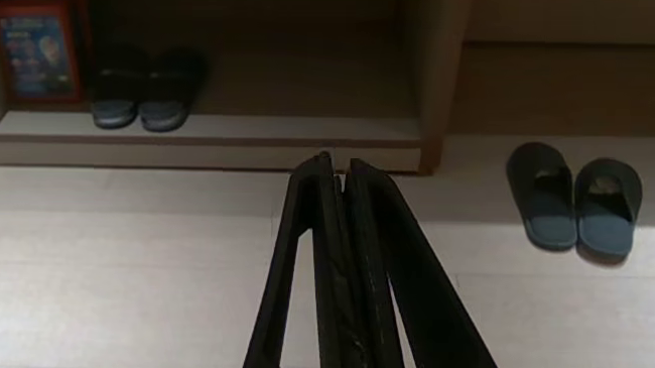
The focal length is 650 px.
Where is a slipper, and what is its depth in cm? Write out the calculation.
Location: (540, 176)
Endpoints: (517, 205), (573, 189)
Size in pixels = sqrt((573 - 517)^2 + (205 - 189)^2) = 58 px
Physical size: about 10.2 cm
Depth = focal length * physical size / size in pixels = 650 * 10.2 / 58 = 114.3 cm
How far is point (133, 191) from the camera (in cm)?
116.9
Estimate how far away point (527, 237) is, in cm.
108.5
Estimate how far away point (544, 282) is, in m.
1.010
